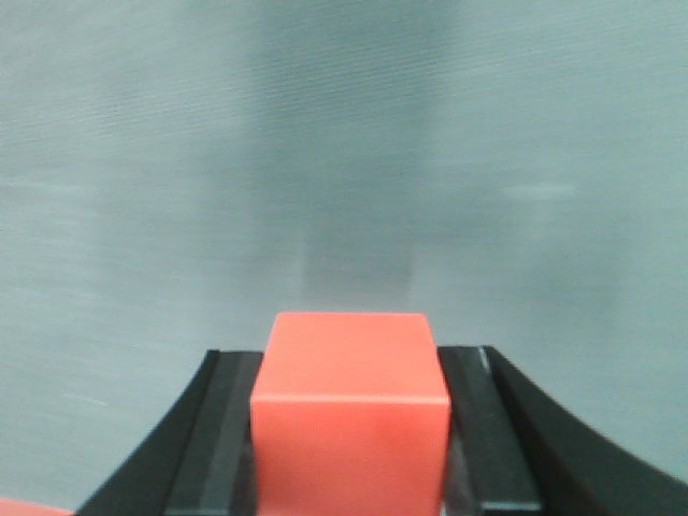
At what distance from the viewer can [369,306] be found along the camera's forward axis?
173 mm

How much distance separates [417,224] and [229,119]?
2.68 inches

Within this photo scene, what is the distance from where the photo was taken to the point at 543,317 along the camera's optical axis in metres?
0.17

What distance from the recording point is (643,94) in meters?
0.16

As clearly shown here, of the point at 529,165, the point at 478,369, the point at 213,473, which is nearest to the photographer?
the point at 213,473

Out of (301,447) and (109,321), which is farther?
(109,321)

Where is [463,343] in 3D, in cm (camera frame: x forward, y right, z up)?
(17.3, 3.9, -3.3)

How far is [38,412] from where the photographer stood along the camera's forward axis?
7.33 inches

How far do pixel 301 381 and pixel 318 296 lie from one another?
8.0 centimetres

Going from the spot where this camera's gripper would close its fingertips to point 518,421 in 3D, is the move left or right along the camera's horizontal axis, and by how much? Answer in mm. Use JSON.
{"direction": "right", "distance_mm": 29}

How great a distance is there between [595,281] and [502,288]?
28 mm

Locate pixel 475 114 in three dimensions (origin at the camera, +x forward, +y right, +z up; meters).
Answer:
(0.163, 0.040, 0.039)

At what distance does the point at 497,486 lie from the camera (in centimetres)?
8.5

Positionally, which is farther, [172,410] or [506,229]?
[506,229]

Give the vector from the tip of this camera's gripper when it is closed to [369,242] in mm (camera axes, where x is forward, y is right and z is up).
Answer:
(50, 8, 30)

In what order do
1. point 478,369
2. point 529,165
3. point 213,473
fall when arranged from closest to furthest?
point 213,473, point 478,369, point 529,165

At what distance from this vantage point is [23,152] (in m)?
0.17

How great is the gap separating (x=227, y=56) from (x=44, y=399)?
0.434 ft

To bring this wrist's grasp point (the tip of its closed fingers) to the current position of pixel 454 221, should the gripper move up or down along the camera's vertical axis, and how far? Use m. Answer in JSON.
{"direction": "up", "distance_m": 0.036}

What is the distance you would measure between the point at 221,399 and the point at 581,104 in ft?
0.44

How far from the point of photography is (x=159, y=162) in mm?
171

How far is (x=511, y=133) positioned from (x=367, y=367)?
0.319ft

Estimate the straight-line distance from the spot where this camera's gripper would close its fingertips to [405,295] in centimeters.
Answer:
5.7

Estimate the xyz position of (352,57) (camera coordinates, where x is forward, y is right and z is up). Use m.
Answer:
(0.163, 0.003, 0.056)

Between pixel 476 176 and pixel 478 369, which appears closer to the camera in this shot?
pixel 478 369

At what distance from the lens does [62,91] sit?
170mm

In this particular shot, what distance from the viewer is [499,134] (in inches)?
6.44
